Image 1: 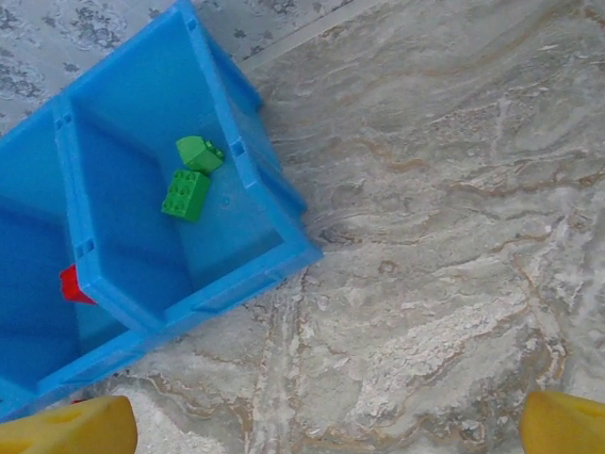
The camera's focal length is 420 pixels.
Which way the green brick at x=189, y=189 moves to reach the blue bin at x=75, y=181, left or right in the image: left.
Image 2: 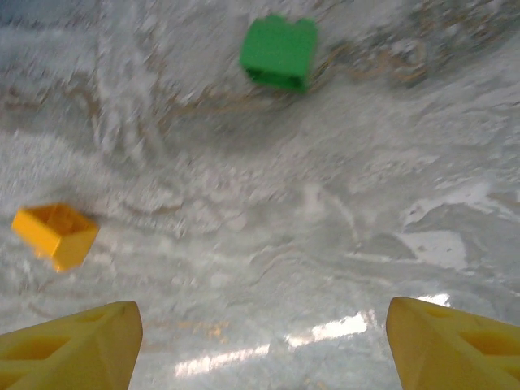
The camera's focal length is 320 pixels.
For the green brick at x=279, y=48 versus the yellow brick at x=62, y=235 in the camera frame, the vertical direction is up.
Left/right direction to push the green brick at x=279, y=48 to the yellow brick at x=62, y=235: left.
